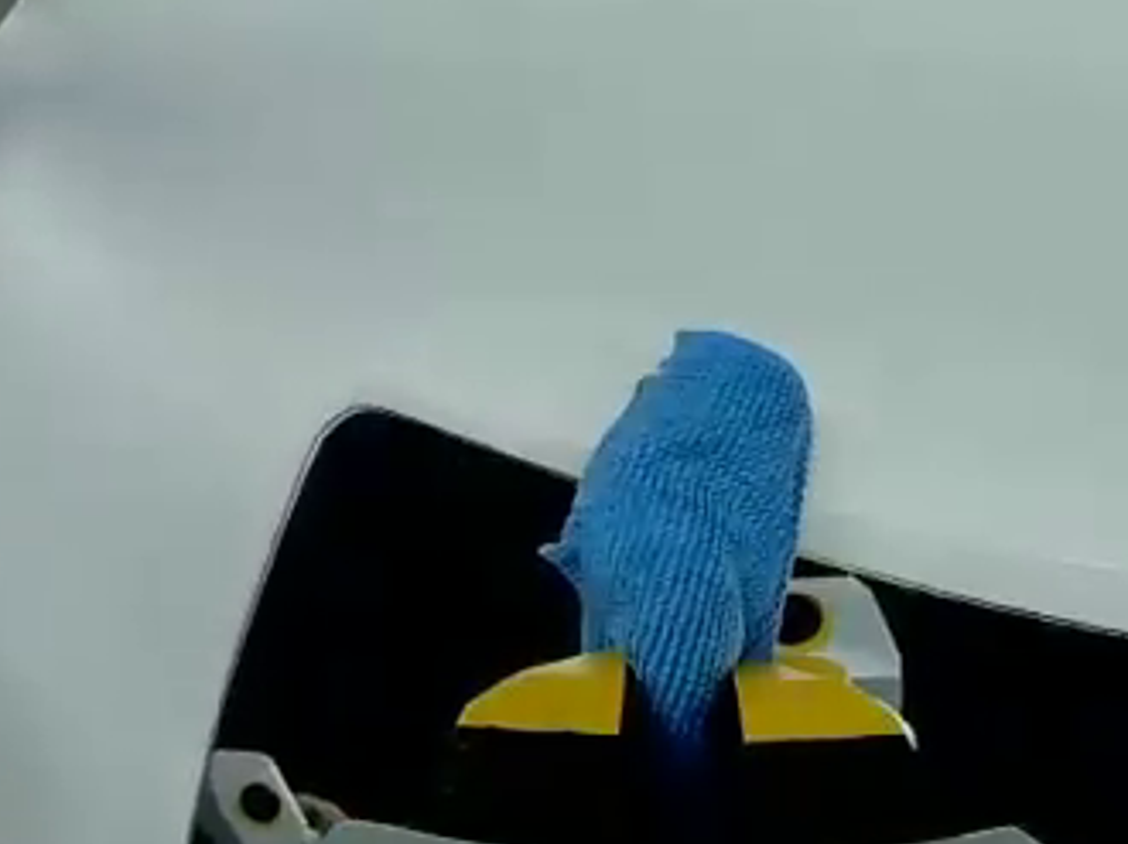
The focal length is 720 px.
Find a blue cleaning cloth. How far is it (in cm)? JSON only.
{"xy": [681, 531], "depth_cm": 10.1}
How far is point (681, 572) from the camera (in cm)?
9.7
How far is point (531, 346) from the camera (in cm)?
16.1
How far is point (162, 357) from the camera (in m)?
0.186
